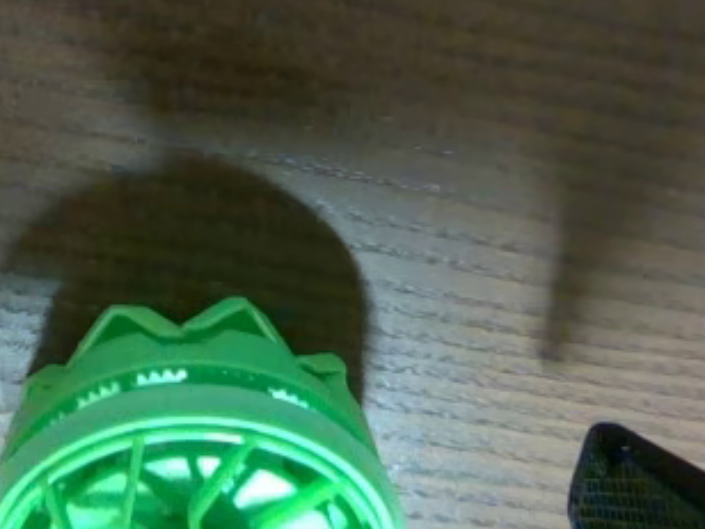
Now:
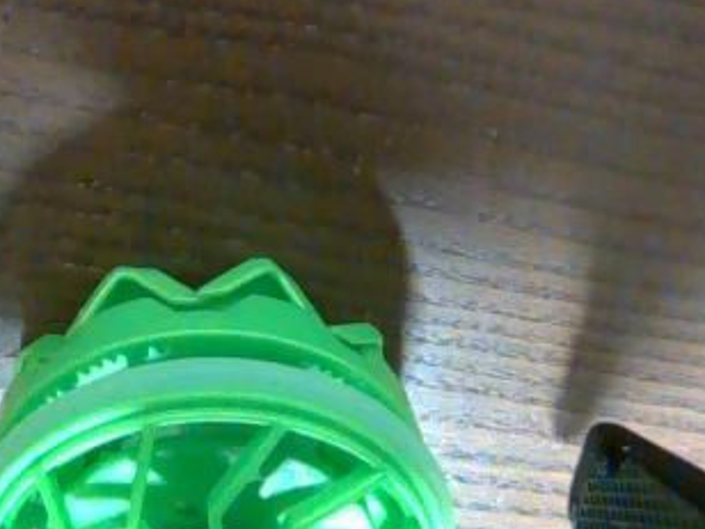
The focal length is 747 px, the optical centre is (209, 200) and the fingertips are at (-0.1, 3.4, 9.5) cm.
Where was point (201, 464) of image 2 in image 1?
[183, 476]
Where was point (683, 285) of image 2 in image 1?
[607, 317]
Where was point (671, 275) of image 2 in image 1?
[597, 310]
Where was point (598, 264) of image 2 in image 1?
[534, 300]
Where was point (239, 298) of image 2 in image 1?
[217, 333]
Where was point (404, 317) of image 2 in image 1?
[363, 347]
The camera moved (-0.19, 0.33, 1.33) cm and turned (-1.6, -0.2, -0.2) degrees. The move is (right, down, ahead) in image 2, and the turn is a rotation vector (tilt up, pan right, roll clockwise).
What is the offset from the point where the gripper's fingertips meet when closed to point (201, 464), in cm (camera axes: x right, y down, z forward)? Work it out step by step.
Same point in image 1: (183, 476)
Lens distortion: small
Without the rotation = (183, 476) rotated by (1.6, 0.2, 0.2) degrees = (185, 452)
Parallax in x = 185 - 201 = -16 px
Pixels from centre = 185 - 209 = -24 px
Depth = (focal length * move right - pixels from centre * move ahead) / parallax = (747 * (-0.19) - (-24) * 1.33) / (-16) = (-141.93 - (-31.92)) / (-16) = -110.01 / (-16) = 6.9 cm
Right of the camera = (x - centre x) * depth / focal length = (201 - 209) * 6.9 / 747 = -0.1 cm
Down from the camera = (y - centre y) * depth / focal length = (464 - 200) * 6.9 / 747 = 2.4 cm
Offset = (right, down, depth) - fingertips = (-0.1, 2.4, 6.9) - (-0.1, 3.4, 9.5) = (0.0, -1.0, -2.6) cm
Between the fingers? no
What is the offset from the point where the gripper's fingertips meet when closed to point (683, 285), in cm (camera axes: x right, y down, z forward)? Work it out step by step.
Same point in image 1: (607, 317)
Lens distortion: small
Without the rotation = (607, 317) rotated by (1.6, 0.2, 0.2) degrees = (608, 297)
Parallax in x = 608 - 683 = -75 px
Pixels from centre = 608 - 209 = 399 px
Depth = (focal length * move right - pixels from centre * move ahead) / parallax = (747 * (-0.19) - 399 * 1.33) / (-75) = (-141.93 - 530.67) / (-75) = -672.6 / (-75) = 9.0 cm
Right of the camera = (x - centre x) * depth / focal length = (683 - 209) * 9.0 / 747 = 5.7 cm
Down from the camera = (y - centre y) * depth / focal length = (285 - 200) * 9.0 / 747 = 1.0 cm
Offset = (right, down, depth) - fingertips = (5.7, 1.0, 9.0) - (-0.1, 3.4, 9.5) = (5.8, -2.4, -0.5) cm
Between the fingers? no
